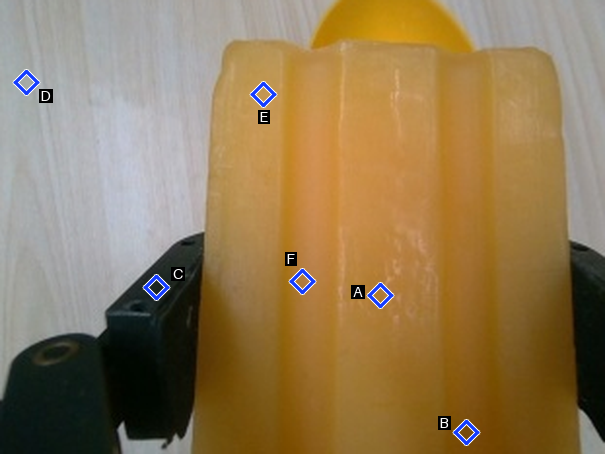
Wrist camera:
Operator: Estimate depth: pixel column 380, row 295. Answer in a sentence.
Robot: Pixel column 380, row 295 lies at roughly 7.1 cm from the camera.
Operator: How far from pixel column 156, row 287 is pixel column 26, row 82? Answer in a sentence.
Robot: Going straight from pixel column 26, row 82 to pixel column 156, row 287 covers 20.8 cm.
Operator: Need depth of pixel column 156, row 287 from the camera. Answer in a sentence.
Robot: The range from the camera to pixel column 156, row 287 is 7.2 cm.
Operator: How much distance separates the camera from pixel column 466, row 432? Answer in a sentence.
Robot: Along the camera's viewing axis, pixel column 466, row 432 is 7.1 cm out.
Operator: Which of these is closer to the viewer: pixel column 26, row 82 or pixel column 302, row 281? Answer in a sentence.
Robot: Comparing how far pixel column 26, row 82 and pixel column 302, row 281 are from the camera, the nearer is pixel column 302, row 281.
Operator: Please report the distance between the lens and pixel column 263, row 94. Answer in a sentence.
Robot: The camera depth at pixel column 263, row 94 is 7.8 cm.
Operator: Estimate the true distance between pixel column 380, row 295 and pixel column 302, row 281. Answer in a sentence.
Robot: In the real scene, pixel column 380, row 295 and pixel column 302, row 281 are separated by 1.4 cm, point to point.
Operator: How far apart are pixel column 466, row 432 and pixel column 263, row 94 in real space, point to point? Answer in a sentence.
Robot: A straight line from pixel column 466, row 432 to pixel column 263, row 94 would be 7.0 cm long.
